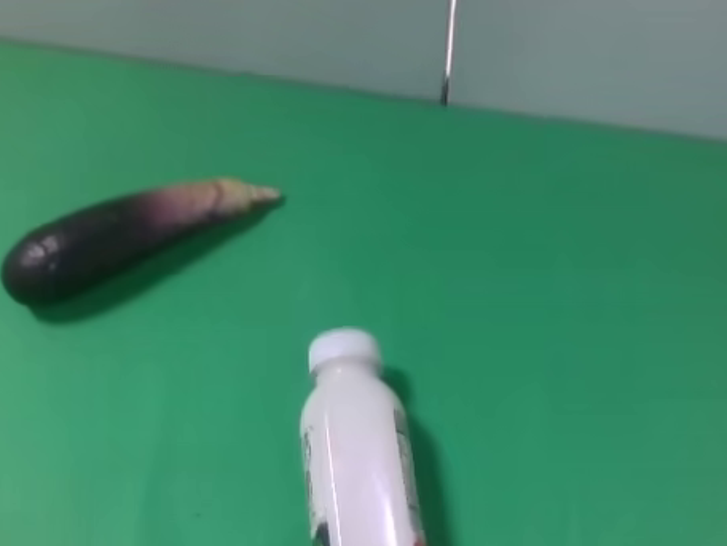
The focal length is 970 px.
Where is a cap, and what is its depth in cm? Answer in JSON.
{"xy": [348, 342], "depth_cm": 53.0}
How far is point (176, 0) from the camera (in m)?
0.633
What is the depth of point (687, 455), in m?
0.537
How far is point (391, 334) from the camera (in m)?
0.579
